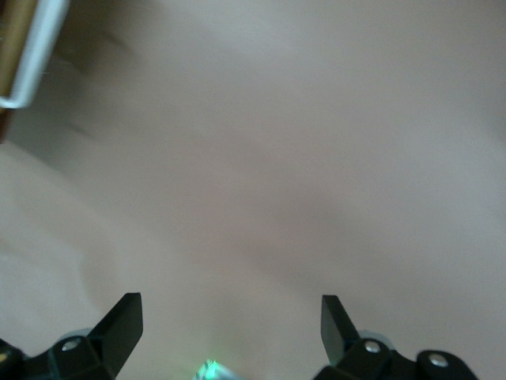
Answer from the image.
Can you tell me how I should move the hand, sideways, vertically and forward or back, to get to the white handle? Write numbers in words. left twenty-four centimetres, then up twenty-one centimetres, then forward twenty-two centimetres
